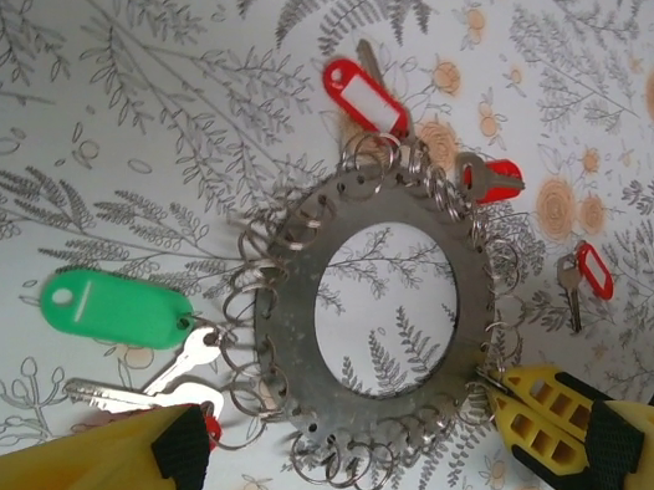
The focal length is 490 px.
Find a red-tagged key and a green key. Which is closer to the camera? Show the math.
Red-tagged key: at (593, 269), depth ≈ 33.7 cm
Green key: at (93, 304), depth ≈ 16.5 cm
Depths: 16.5 < 33.7
Closer to the camera: green key
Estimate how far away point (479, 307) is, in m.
0.273
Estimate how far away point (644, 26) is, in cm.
38.8
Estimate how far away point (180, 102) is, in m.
0.184
